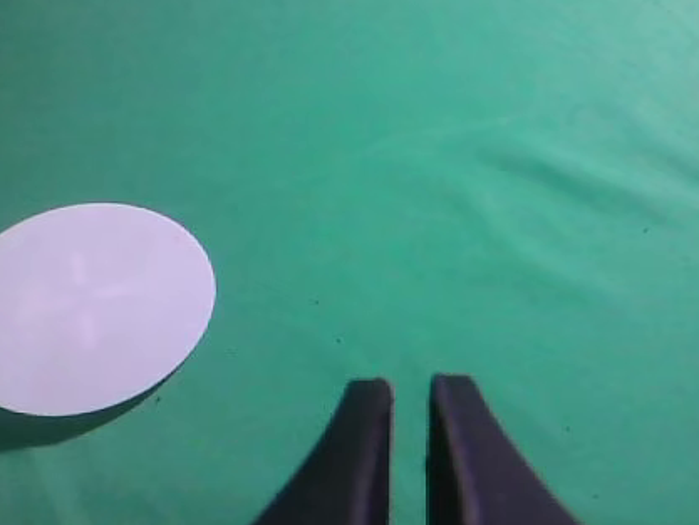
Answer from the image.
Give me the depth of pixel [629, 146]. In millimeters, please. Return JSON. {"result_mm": 426}
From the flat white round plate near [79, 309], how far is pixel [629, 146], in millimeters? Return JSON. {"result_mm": 286}
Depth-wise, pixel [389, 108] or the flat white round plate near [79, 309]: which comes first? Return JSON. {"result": "flat white round plate near [79, 309]"}
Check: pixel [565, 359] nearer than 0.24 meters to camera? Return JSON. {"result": false}
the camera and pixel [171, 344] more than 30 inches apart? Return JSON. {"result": false}
